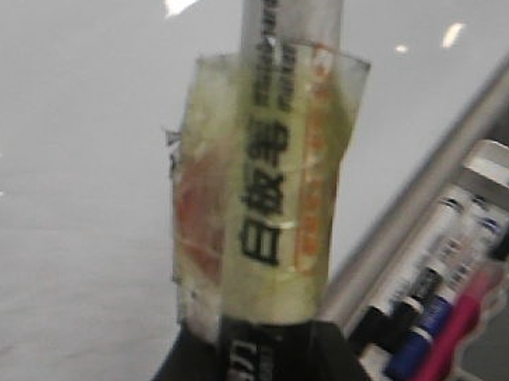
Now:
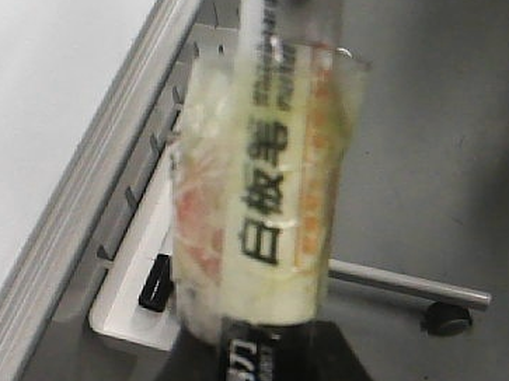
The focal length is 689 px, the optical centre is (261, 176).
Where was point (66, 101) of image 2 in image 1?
[403, 159]
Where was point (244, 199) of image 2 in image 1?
moved
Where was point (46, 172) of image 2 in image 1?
[378, 211]
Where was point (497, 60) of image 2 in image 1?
out of view
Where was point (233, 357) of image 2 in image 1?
moved
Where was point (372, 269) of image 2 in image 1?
out of view
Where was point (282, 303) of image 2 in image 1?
moved
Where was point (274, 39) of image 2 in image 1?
moved
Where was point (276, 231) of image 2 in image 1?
moved
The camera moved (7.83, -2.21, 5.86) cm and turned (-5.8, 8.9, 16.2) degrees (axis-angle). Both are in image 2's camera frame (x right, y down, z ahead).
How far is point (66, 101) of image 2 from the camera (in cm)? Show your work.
Same point in image 1: (403, 159)
Lens distortion: small
With the camera's turn undone = (403, 159) rotated by (5.8, -8.9, -16.2) degrees = (276, 67)
Disparity in x = 276 - 66 = 210 px
Pixels from centre = 276 - 261 = 15 px
Depth = (focal length * move right - pixels from centre * move ahead) / disparity = (689 * 7.83 - 15 * 5.86) / 210 = (5394.87 - 87.9) / 210 = 5306.97 / 210 = 25.3 cm
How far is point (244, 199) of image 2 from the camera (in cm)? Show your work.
Same point in image 1: it moved, so can't triangulate
Estimated depth ~ 9.1 cm
